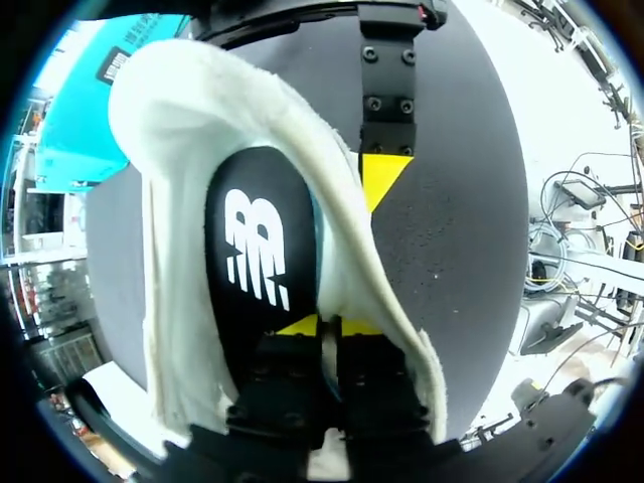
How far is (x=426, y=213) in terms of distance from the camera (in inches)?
4.71

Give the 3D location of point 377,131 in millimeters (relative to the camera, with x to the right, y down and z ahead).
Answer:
(19, -39, 70)

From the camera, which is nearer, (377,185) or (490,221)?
(377,185)

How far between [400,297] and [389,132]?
9.8 cm

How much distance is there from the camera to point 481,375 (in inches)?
4.55

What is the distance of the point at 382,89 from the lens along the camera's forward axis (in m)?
0.06

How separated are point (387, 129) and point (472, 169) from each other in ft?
0.28

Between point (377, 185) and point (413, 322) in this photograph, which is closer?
point (377, 185)

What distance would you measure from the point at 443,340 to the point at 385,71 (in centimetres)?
16.1

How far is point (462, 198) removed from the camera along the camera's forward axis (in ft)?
0.38

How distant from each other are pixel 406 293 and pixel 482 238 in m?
0.07

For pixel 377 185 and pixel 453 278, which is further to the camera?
pixel 453 278

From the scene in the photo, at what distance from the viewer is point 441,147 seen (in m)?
0.12

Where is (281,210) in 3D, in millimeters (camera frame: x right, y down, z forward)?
(-26, -15, 118)

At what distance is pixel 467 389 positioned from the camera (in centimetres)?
11.8

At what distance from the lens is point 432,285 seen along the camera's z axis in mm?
121

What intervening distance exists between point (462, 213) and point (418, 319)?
75 mm

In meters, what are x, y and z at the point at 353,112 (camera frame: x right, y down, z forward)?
(0.018, -0.083, 0.123)

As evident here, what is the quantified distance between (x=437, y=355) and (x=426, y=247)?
0.273 ft

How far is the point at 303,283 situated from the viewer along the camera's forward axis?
0.387ft

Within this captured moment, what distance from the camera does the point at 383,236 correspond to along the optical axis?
125 millimetres
